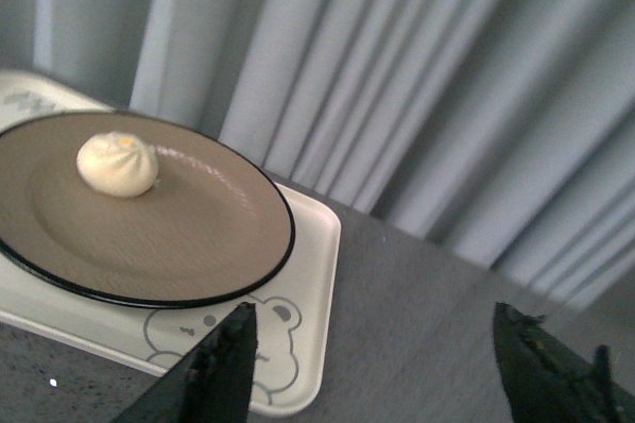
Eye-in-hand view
How much do the fingers need to go left or right to get in line with the plate at (195, 236)?
1. left by 122 mm
2. right by 122 mm
1.
Along the gripper's forward direction, how far do the fingertips have left to the bun at (118, 165)?
1. 219 mm
2. 131 mm
1.
Which way must you shift to be aligned with the bun at (118, 165): left or right?
1. left
2. right
1.
Say whether the arm needs to shift left or right to align with the tray at (312, 280).
1. left
2. right
1.
How far does the hand have to reach forward to get level with the plate at (195, 236)?
1. 2143 mm
2. 467 mm
3. 1000 mm
4. 218 mm
4.
